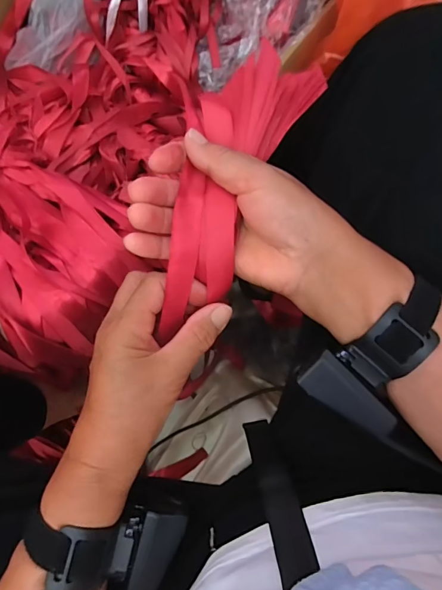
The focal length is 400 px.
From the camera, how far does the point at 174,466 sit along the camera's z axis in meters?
0.64

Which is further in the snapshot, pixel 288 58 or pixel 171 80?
pixel 171 80

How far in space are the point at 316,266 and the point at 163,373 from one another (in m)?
0.12

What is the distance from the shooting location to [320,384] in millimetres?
262

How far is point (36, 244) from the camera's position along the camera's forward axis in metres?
0.41

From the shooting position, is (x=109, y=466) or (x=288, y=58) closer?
(x=109, y=466)

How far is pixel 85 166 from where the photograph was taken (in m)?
0.47

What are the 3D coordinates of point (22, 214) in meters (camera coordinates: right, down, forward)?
(-0.203, -0.083, 0.411)

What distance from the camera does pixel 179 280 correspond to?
0.923 ft

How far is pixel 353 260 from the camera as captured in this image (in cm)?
25.3

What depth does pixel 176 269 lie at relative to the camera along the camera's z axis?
0.28 meters

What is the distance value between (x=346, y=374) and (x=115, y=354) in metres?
0.15

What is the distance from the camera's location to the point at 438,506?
28.2 cm

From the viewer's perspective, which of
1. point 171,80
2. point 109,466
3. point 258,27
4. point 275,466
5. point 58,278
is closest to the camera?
point 109,466

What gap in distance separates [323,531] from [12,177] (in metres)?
0.43

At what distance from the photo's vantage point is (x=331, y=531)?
0.856ft

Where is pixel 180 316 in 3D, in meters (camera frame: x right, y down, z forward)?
(-0.029, 0.015, 0.292)

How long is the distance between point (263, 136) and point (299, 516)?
10.28 inches

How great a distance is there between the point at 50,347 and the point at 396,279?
13.45 inches

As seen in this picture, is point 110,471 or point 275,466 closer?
point 110,471

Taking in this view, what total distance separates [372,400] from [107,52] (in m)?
0.50

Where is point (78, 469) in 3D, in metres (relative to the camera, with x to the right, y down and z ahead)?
(-0.089, 0.109, 0.250)

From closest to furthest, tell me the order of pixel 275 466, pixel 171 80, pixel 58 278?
pixel 275 466
pixel 58 278
pixel 171 80
